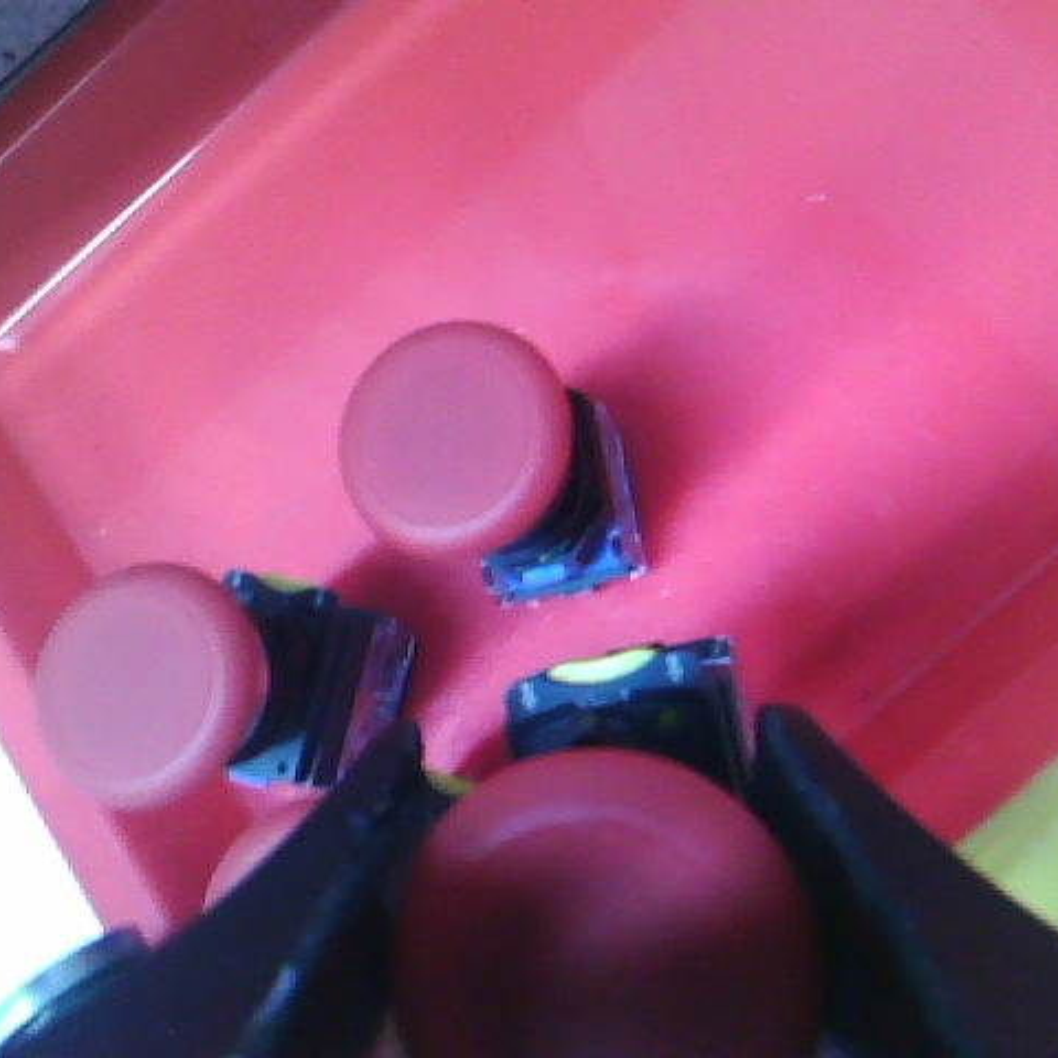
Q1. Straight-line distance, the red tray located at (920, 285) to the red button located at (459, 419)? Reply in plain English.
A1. The straight-line distance between the red tray located at (920, 285) and the red button located at (459, 419) is 4.5 inches.

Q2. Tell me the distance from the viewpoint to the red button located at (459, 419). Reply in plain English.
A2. The distance from the camera to the red button located at (459, 419) is 6.7 inches.

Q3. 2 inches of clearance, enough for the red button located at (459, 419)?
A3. Yes.

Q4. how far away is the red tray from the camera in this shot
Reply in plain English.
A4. The red tray is at a depth of 9.2 inches.

